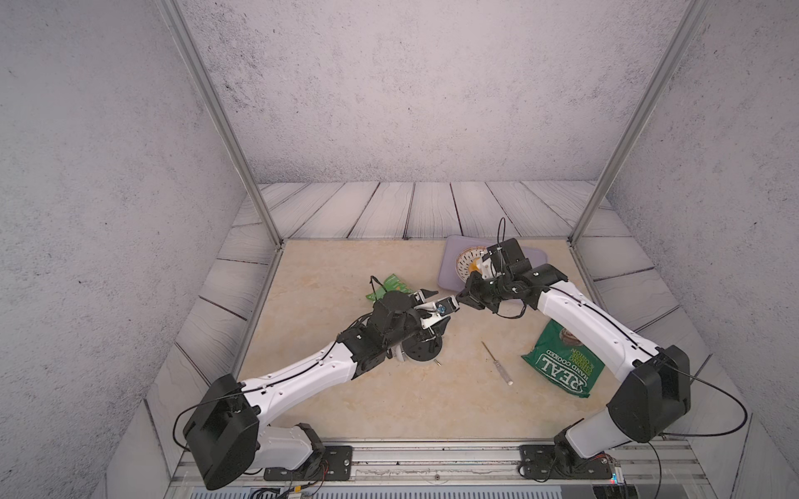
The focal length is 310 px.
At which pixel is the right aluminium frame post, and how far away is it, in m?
(697, 8), 0.706 m
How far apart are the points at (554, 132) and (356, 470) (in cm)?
106.6
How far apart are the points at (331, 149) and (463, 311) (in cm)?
64.6
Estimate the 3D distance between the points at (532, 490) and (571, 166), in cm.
93.0
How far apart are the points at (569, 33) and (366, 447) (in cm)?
113.1
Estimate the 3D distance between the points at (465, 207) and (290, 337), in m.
0.743
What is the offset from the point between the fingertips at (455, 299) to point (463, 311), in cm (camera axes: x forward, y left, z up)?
-3.4, -1.7, -2.6
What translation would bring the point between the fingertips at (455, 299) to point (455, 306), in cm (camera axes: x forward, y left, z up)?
-16.8, 2.4, 0.4
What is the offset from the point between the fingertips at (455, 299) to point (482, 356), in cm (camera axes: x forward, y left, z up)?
10.7, -9.5, -18.0
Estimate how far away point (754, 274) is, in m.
0.617
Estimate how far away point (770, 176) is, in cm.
58.6
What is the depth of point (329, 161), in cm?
102.4
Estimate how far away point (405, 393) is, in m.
0.858
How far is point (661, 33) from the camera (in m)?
0.764
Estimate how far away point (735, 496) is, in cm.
66.0
